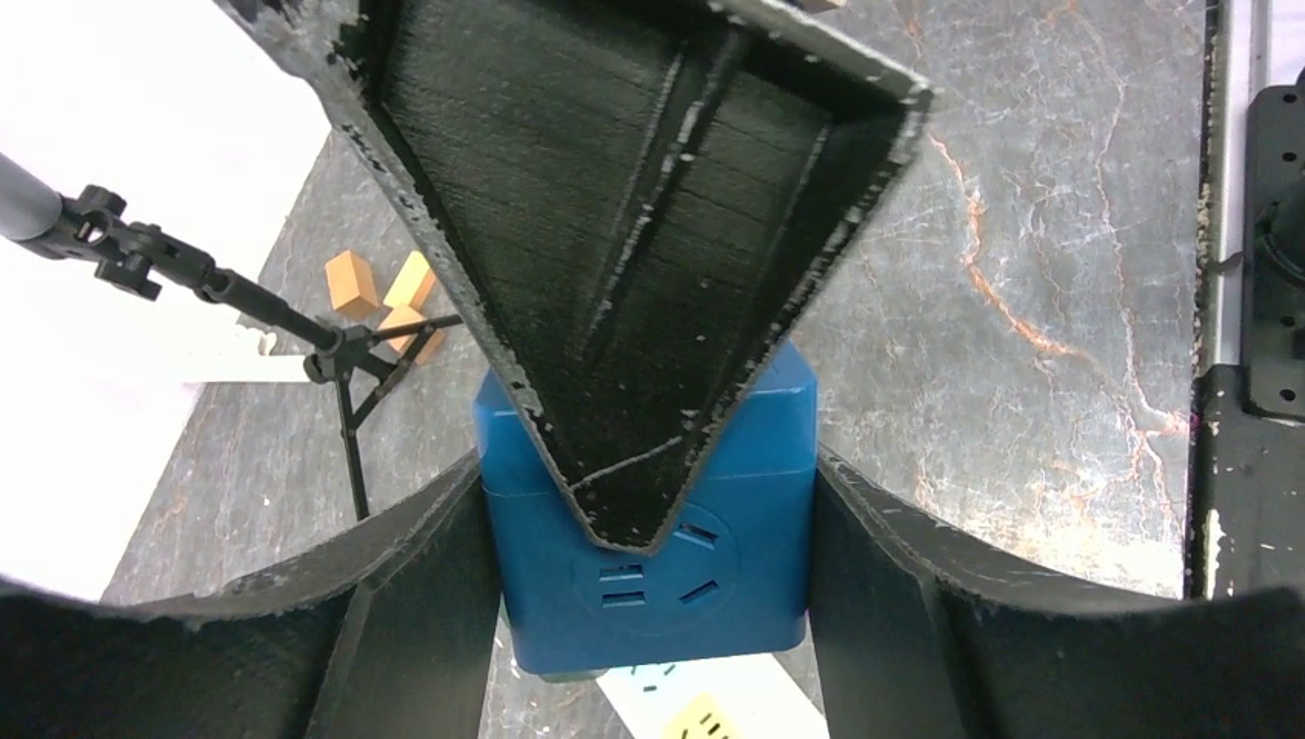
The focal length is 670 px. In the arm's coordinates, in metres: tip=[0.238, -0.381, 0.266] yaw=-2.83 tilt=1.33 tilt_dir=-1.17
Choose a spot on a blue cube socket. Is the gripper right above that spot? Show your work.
Blue cube socket: pixel (610, 608)
Spot straight below the gripper: (654, 454)
Offset right in the image ≈ -0.004 m
Offset up in the image ≈ -0.033 m
Image right, in the arm's axes = (cos(yaw), sin(yaw)) = (cos(-2.83), sin(-2.83)) = (-0.952, -0.307)
Image up, in the arm's axes = (-sin(yaw), cos(yaw)) = (0.307, -0.952)
Move = offset right × image right + offset up × image up = -0.004 × (-0.952, -0.307) + (-0.033) × (0.307, -0.952) = (-0.006, 0.033) m
Target = tip + move = (0.238, -0.381) + (-0.006, 0.033) = (0.232, -0.348) m
Length of the move = √((-0.006)² + 0.033²) = 0.034 m
Lined up (within 0.02 m)? 0.034 ≥ 0.02, so no
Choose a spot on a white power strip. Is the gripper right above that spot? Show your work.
White power strip: pixel (650, 692)
Spot straight below the gripper: (654, 454)
Offset right in the image ≈ -0.082 m
Offset up in the image ≈ -0.052 m
Image right, in the arm's axes = (cos(yaw), sin(yaw)) = (cos(-2.83), sin(-2.83)) = (-0.952, -0.307)
Image up, in the arm's axes = (-sin(yaw), cos(yaw)) = (0.307, -0.952)
Move = offset right × image right + offset up × image up = -0.082 × (-0.952, -0.307) + (-0.052) × (0.307, -0.952) = (0.062, 0.075) m
Target = tip + move = (0.238, -0.381) + (0.062, 0.075) = (0.300, -0.306) m
Length of the move = √(0.062² + 0.075²) = 0.097 m
Lined up (within 0.02 m)? 0.097 ≥ 0.02, so no
